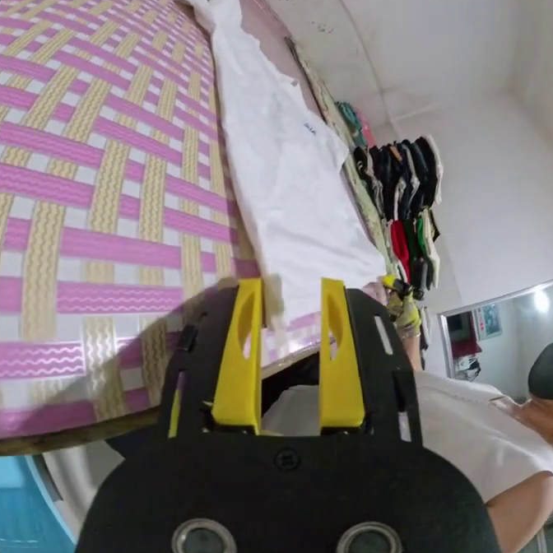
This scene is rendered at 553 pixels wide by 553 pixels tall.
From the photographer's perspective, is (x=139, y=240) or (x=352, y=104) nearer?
(x=139, y=240)

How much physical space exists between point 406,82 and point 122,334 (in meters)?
3.20

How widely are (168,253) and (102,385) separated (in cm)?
11.0

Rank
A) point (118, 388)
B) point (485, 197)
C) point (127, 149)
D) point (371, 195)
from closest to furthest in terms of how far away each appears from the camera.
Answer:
1. point (118, 388)
2. point (127, 149)
3. point (371, 195)
4. point (485, 197)

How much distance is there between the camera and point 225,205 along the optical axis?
25.4 centimetres

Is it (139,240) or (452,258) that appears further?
(452,258)

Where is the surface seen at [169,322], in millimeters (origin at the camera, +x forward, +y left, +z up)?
(165, 81, -35)

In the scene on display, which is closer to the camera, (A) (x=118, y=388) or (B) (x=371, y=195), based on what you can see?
(A) (x=118, y=388)

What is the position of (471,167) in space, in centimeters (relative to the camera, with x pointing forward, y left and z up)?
(190.3, -224.2, 129.7)

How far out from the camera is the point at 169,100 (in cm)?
21.5

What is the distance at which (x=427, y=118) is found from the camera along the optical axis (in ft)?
7.12

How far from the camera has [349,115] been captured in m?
2.05

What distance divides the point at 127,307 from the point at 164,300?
0.100 ft

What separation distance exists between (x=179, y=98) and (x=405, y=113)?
10.861ft

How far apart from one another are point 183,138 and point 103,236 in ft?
0.50

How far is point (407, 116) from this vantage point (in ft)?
7.57

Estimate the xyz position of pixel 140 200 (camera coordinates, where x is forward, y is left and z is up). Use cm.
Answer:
(16.8, 11.3, 6.2)

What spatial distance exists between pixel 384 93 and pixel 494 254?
2.22 m

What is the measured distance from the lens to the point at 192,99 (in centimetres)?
24.7

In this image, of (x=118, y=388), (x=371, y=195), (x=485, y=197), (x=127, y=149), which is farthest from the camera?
(x=485, y=197)

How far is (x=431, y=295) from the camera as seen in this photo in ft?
7.13

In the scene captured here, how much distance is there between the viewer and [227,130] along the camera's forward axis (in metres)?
0.27

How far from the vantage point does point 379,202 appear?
1283 mm
